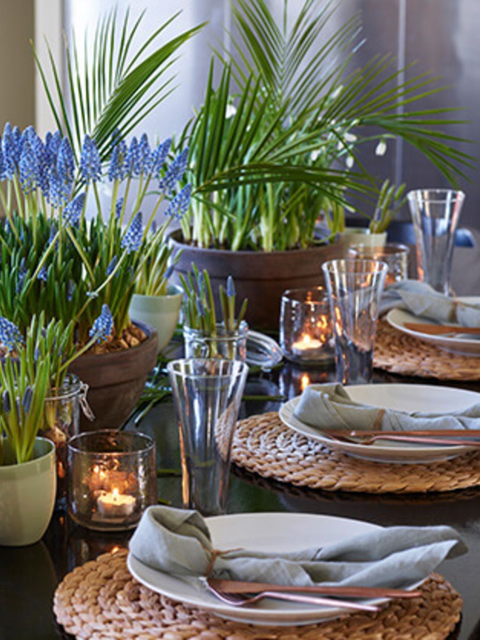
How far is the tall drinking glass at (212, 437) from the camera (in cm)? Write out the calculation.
Endpoints: (207, 358), (207, 516)
Real span ≈ 15.6 cm
Span in pixels = 516 - 358 = 158 px
Focal length ≈ 2120 px
Distance = focal length * real span / span in pixels = 2120 * 15.6 / 158 = 209.3 cm
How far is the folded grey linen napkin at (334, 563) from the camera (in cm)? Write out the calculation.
Endpoints: (136, 529), (466, 552)
Real span ≈ 29.9 cm
Span in pixels = sqrt((466 - 136)^2 + (552 - 529)^2) = 331 px
Distance = focal length * real span / span in pixels = 2120 * 29.9 / 331 = 191.5 cm
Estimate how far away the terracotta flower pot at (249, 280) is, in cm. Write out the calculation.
Endpoints: (170, 238), (347, 245)
Real span ≈ 24.2 cm
Span in pixels = sqrt((347 - 170)^2 + (245 - 238)^2) = 177 px
Distance = focal length * real span / span in pixels = 2120 * 24.2 / 177 = 289.9 cm
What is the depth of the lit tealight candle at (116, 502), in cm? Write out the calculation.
Endpoints: (96, 503), (136, 503)
Real span ≈ 4.0 cm
Span in pixels = 136 - 96 = 40 px
Distance = focal length * real span / span in pixels = 2120 * 4.0 / 40 = 212.0 cm
